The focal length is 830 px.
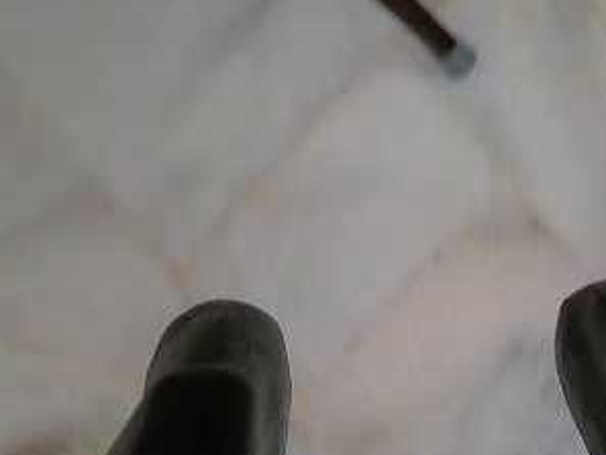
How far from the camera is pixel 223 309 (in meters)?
0.094

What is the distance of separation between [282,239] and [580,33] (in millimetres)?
295

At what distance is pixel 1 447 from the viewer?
2.099 feet

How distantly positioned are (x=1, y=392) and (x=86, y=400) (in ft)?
0.225

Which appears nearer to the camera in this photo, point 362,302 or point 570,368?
point 570,368

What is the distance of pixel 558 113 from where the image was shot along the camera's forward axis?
666 millimetres

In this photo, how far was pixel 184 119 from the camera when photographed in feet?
2.246

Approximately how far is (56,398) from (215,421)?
2.023ft

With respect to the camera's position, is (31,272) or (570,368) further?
(31,272)

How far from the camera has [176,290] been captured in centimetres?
65.7

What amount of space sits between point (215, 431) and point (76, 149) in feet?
2.121

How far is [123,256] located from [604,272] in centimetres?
38.2

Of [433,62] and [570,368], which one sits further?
[433,62]

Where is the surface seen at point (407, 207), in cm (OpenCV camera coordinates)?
(8.3, -1.5, 65.9)

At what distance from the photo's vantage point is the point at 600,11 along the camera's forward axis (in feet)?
2.237

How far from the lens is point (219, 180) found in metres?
0.673

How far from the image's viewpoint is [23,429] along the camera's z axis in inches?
25.27

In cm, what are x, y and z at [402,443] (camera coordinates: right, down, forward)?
(7.7, 16.7, 61.8)

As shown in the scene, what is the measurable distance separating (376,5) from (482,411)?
0.338 m

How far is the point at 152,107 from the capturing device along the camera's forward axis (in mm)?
688

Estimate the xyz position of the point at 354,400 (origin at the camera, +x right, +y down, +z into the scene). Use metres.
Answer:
(0.040, 0.135, 0.629)
